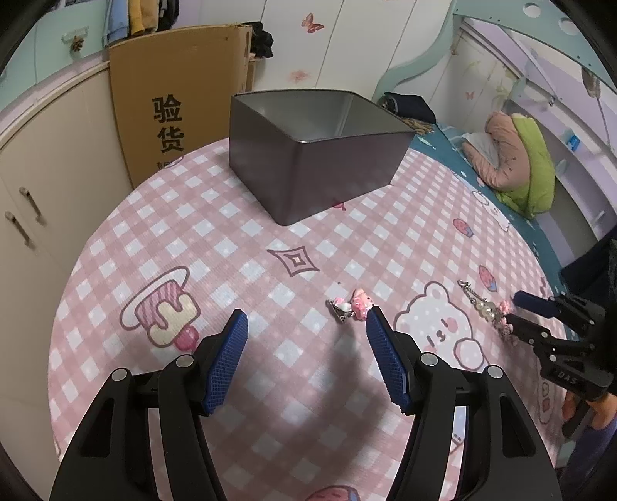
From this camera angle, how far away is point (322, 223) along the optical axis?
181 mm

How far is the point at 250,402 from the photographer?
10.2 centimetres

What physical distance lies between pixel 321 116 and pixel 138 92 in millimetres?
703

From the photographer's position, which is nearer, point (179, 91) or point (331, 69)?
point (179, 91)

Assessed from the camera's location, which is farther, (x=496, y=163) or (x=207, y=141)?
(x=496, y=163)

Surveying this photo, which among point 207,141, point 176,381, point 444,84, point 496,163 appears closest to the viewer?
point 176,381

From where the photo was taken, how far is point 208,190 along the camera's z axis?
17.8 centimetres

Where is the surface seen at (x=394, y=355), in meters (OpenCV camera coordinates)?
(0.033, 0.036, 0.078)

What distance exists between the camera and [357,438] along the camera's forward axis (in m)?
0.099

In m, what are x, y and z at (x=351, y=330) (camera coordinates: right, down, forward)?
(0.028, 0.044, 0.137)

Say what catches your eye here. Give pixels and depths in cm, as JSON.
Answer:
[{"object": "small pink charm", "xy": [353, 306], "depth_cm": 14.0}, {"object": "grey tin", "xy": [309, 154], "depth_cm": 12.6}]

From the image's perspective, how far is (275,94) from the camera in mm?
171

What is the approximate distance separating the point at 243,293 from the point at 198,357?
61 millimetres

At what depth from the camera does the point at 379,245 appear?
180 millimetres

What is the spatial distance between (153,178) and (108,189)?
2.410ft

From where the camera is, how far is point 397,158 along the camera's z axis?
20.0 centimetres

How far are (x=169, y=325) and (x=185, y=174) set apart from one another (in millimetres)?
135

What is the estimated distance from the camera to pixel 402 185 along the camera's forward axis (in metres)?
0.242
